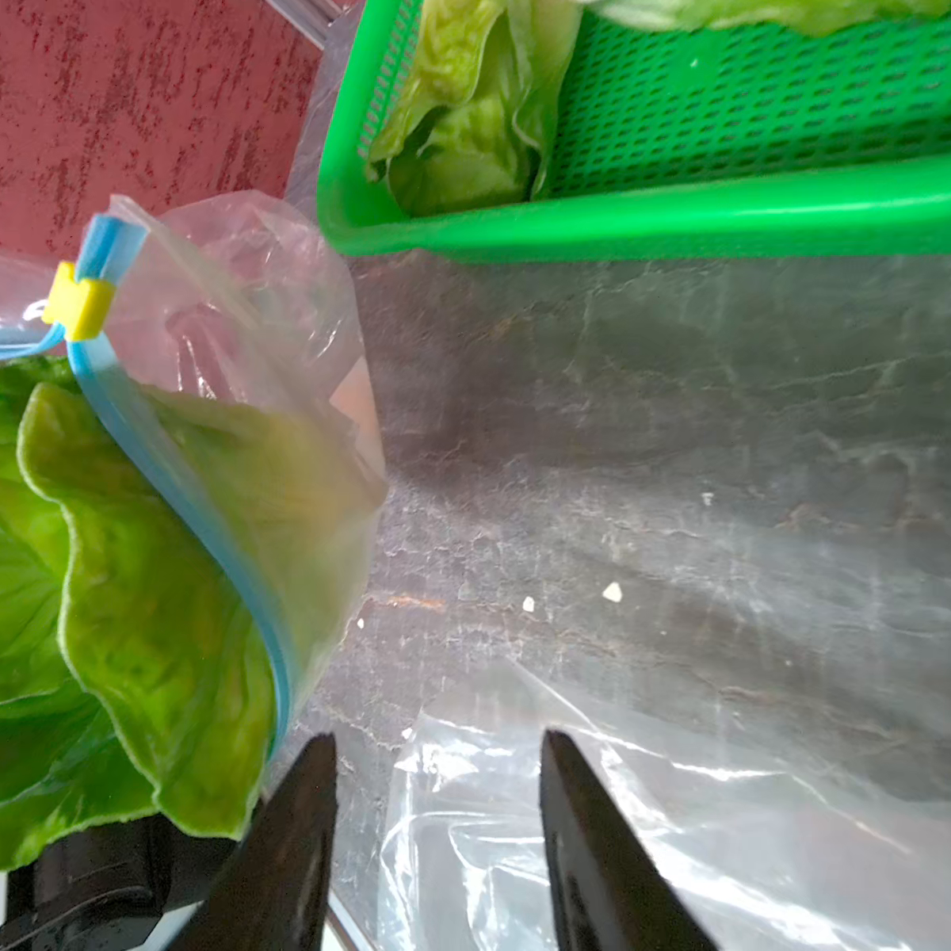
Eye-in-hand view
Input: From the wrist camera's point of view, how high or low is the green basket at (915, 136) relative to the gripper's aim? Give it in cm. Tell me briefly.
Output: A correction of 10.2 centimetres up.
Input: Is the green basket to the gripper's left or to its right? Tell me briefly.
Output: That's right.
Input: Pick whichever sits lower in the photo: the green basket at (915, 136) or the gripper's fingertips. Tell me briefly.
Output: In the photo, the gripper's fingertips appear lower than the green basket at (915, 136).
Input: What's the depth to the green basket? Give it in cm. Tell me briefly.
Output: Approximately 20.4 centimetres.
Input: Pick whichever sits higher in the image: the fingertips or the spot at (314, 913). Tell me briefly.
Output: In the image, the fingertips appear higher than the spot at (314, 913).
